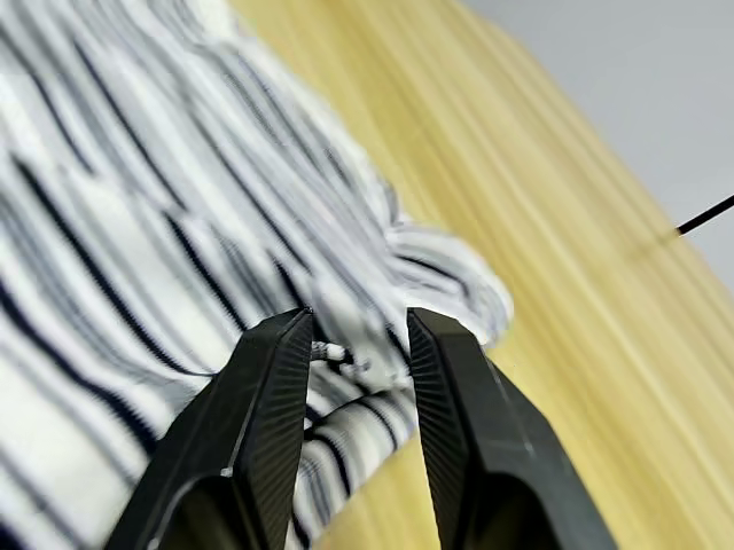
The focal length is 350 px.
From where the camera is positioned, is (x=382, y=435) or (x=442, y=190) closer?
(x=382, y=435)

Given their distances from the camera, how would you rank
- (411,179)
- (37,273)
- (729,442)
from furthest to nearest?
(729,442)
(411,179)
(37,273)

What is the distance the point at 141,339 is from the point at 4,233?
4.1 cm

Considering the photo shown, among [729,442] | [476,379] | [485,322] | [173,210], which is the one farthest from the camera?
[729,442]

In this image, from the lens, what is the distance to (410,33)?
0.379 meters

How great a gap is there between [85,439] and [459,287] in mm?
144

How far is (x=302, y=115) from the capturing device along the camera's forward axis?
17.8 centimetres

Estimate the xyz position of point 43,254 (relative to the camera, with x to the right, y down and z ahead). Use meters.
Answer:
(-0.081, -0.010, 0.086)

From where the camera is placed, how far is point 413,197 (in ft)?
0.666

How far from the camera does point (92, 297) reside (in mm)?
88

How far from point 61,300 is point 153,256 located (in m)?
0.024

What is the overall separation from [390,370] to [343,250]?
54 millimetres

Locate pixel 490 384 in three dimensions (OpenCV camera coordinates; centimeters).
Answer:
(2.2, 1.6, 6.3)

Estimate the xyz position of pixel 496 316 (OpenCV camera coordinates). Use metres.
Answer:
(0.063, 0.011, 0.171)

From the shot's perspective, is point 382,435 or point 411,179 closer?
point 382,435

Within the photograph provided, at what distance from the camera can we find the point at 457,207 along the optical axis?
0.754ft

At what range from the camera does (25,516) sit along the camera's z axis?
5.9cm

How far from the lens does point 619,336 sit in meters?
0.262

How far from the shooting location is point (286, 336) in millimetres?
78

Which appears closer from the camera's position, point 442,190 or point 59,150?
point 59,150

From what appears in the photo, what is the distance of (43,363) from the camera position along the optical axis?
74mm

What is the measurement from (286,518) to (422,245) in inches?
5.09

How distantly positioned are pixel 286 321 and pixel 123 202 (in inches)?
2.55
